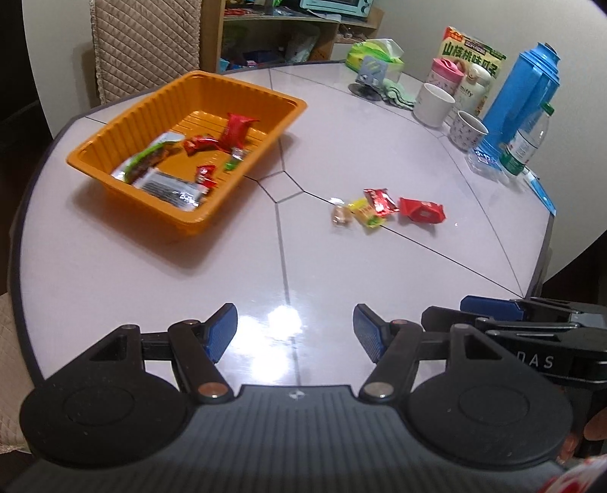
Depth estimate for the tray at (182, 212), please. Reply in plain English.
That's 9.2 in.

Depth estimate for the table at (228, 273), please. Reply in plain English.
That's 11.3 in.

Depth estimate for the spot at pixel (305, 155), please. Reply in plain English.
That's 16.5 in.

